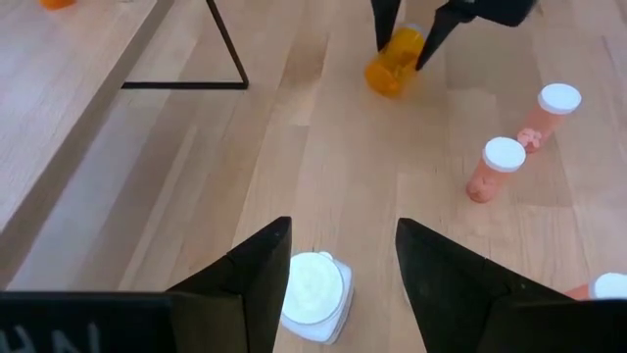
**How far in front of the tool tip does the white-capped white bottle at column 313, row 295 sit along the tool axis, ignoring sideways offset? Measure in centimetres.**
4.9

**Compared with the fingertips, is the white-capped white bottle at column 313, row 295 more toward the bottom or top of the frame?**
bottom

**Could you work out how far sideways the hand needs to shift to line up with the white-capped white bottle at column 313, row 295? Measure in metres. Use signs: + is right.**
-0.012

